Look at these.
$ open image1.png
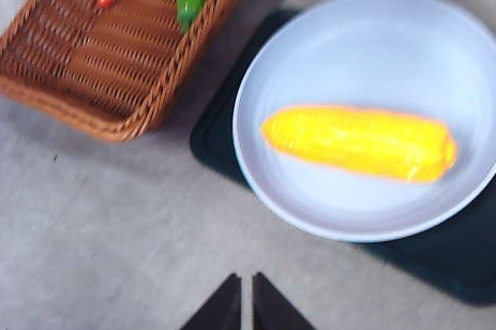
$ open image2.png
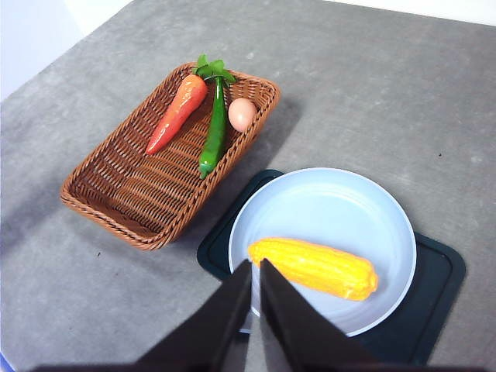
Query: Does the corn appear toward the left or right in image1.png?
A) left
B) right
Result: B)
